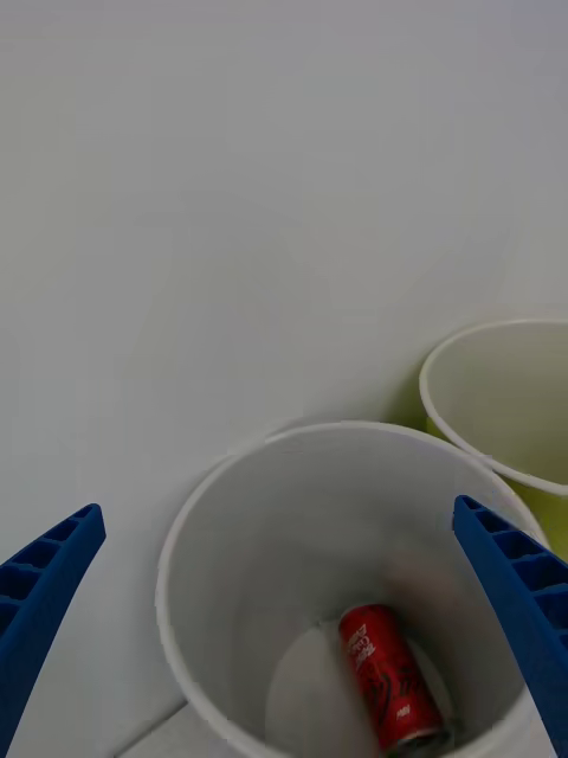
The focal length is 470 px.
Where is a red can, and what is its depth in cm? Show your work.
Pixel: (387, 678)
Opposite edges: (359, 693), (419, 667)
Size in the image = √((419 − 359)² + (693 − 667)²) = 65 px
Real size ≈ 4.9 cm
Depth = focal length × real size ÷ size in the image = 470 × 4.9 ÷ 65 = 35.4 cm
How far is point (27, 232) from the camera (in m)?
0.202
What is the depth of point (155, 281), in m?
0.243
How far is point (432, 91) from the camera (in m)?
0.297
